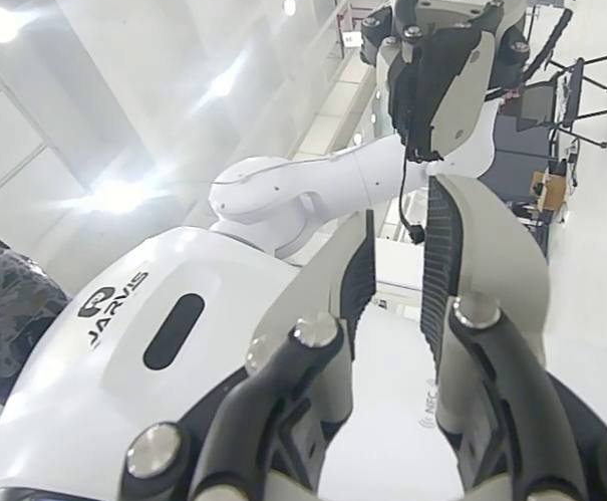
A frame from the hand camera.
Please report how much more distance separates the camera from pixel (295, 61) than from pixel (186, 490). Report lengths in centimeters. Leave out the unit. 698.5
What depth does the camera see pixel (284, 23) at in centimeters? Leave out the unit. 663.3
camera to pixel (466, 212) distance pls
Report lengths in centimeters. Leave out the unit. 9.8
